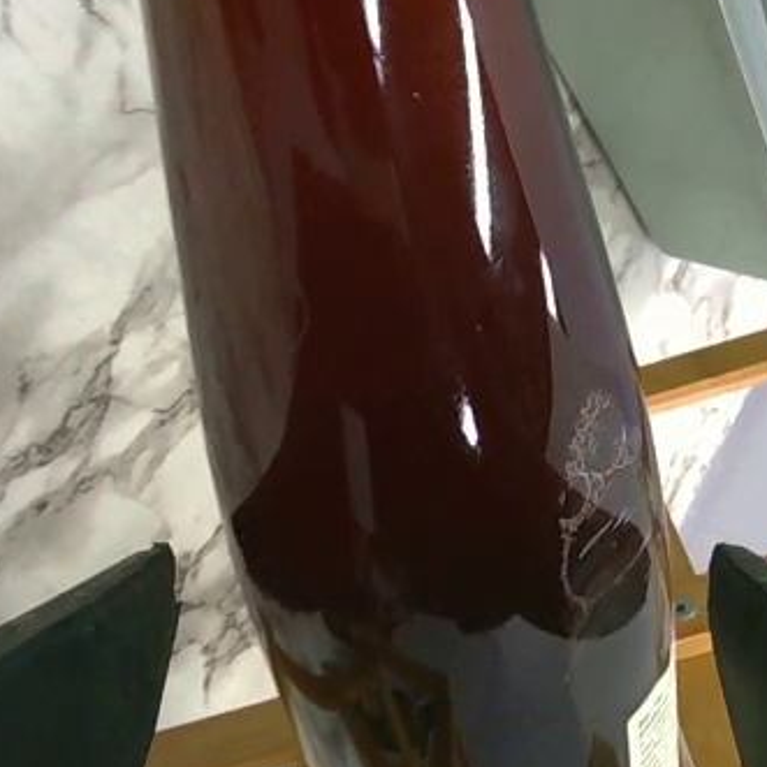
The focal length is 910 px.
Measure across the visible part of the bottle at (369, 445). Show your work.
Physical size ≈ 6.2 cm
Opposite edges: (214, 472), (641, 399)
Size in pixels = √((641 - 214)² + (472 - 399)²) = 433 px
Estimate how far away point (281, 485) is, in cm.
12.1
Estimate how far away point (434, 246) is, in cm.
10.8
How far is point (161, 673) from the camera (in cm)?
14.3
